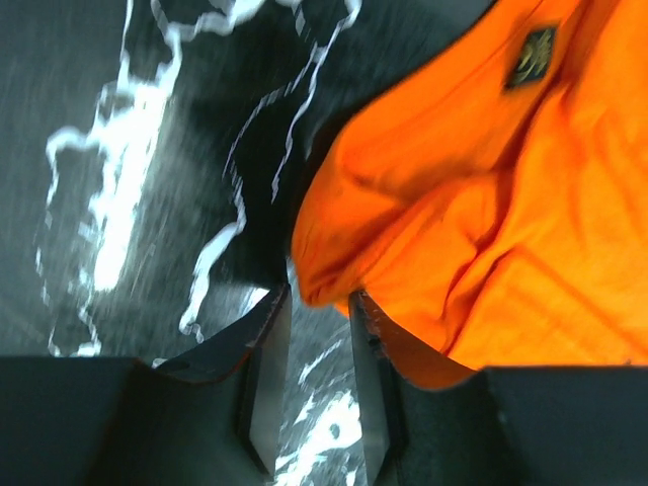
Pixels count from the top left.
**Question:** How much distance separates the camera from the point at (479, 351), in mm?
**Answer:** Maybe 175 millimetres.

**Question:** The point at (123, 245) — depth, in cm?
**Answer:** Roughly 13.4 centimetres.

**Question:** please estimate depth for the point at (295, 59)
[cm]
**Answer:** 12.0 centimetres.

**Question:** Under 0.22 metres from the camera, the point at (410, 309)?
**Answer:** yep

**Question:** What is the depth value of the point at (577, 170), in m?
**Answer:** Roughly 0.145 metres from the viewpoint.

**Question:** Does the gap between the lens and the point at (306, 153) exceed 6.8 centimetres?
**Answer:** yep

